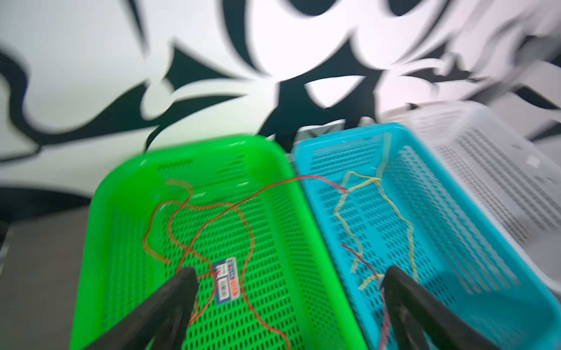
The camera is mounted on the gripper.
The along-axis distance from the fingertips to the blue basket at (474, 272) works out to 149 mm.
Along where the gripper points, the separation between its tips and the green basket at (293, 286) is 131 mm.
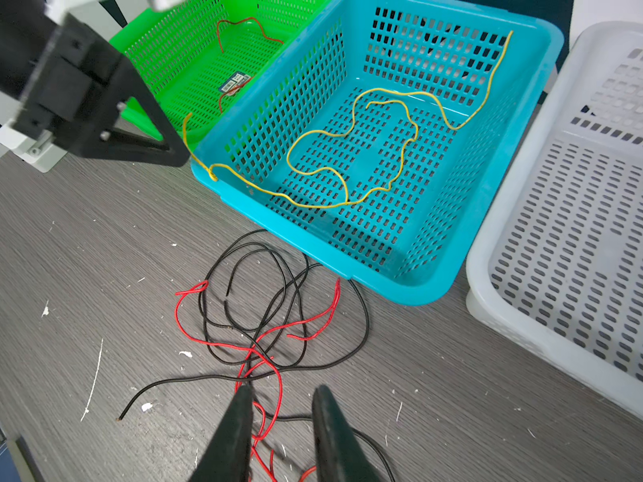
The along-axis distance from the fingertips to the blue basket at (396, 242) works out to 220 mm.
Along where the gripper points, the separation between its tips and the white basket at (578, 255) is 188 mm.
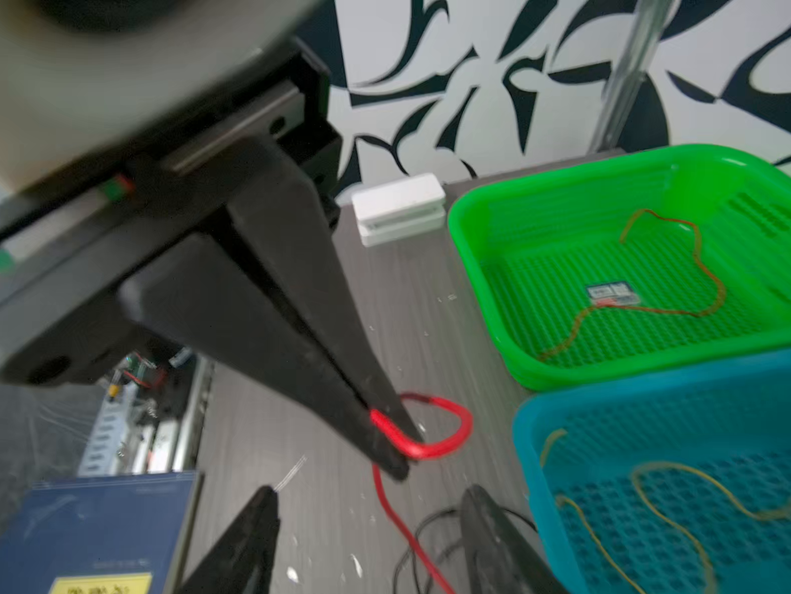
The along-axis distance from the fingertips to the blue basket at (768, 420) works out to 165 mm.
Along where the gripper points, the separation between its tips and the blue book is 132 mm.
